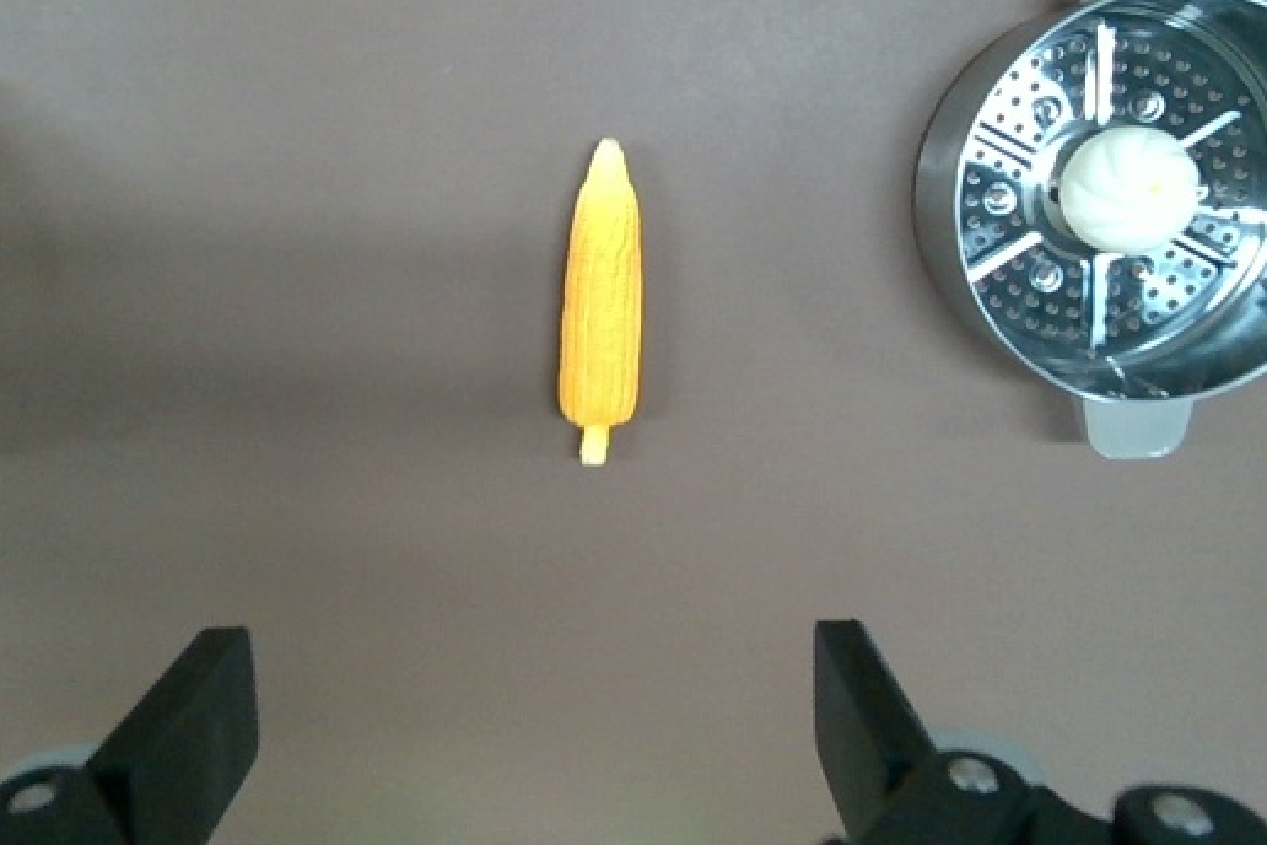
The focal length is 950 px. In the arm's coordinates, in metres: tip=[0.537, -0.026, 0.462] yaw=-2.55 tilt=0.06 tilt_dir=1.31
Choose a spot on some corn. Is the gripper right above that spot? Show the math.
Corn: at (602, 305)
Spot straight below the gripper: (608, 282)
Gap right in the picture ≈ -0.004 m
Gap up in the picture ≈ -0.014 m
Picture right, in the arm's axes = (cos(yaw), sin(yaw)) = (cos(-2.55), sin(-2.55)) = (-0.830, -0.558)
Picture up, in the arm's axes = (-sin(yaw), cos(yaw)) = (0.558, -0.830)
Move = gap right × picture right + gap up × picture up = -0.004 × (-0.830, -0.558) + (-0.014) × (0.558, -0.830) = (-0.004, 0.014) m
Target = tip + move = (0.537, -0.026) + (-0.004, 0.014) = (0.533, -0.012) m
Length of the move = √((-0.004)² + 0.014²) = 0.015 m
Lined up (within 0.02 m)? 0.015 < 0.02, so yes
